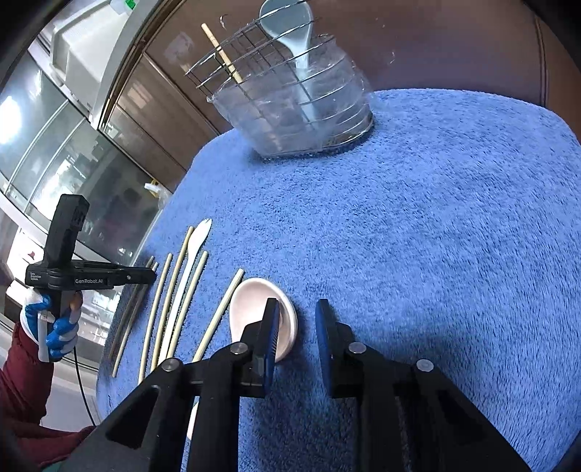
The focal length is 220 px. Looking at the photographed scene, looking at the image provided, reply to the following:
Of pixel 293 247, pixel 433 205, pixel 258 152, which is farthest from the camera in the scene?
pixel 258 152

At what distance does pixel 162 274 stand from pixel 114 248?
3.002 ft

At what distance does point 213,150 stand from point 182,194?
9.8cm

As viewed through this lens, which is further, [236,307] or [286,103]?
[286,103]

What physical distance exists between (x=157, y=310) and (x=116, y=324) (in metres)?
0.151

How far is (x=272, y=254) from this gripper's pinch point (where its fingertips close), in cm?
5.0

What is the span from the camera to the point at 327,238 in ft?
0.481

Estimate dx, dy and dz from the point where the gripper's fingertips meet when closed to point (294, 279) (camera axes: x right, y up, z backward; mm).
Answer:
(-2, 16, -15)

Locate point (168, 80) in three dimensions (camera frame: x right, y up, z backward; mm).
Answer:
(-242, 318, -283)

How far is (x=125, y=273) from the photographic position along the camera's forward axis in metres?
0.204

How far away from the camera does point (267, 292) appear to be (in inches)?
4.95

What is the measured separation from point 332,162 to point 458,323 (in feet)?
0.514

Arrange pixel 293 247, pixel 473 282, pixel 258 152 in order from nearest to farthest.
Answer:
pixel 473 282 < pixel 293 247 < pixel 258 152

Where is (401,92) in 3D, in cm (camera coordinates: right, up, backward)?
(12.1, 17.9, -19.0)

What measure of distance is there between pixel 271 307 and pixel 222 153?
299 millimetres

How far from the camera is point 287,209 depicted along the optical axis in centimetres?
18.0

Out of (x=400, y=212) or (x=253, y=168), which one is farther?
(x=253, y=168)

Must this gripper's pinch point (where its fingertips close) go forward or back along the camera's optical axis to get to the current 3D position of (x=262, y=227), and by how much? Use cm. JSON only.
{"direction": "forward", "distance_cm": 5.4}

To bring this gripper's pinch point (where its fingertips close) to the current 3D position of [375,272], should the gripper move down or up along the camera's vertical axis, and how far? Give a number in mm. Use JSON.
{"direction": "up", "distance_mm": 23}

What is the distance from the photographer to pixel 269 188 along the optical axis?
0.206 m

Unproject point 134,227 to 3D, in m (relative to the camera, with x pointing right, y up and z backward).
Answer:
(-0.788, 0.099, -0.882)

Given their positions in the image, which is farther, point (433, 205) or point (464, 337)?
point (433, 205)

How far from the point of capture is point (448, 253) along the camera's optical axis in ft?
0.334

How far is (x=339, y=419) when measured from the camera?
0.286 feet

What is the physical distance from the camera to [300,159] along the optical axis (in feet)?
0.678

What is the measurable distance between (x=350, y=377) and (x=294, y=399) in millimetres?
61

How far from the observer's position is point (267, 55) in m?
0.137
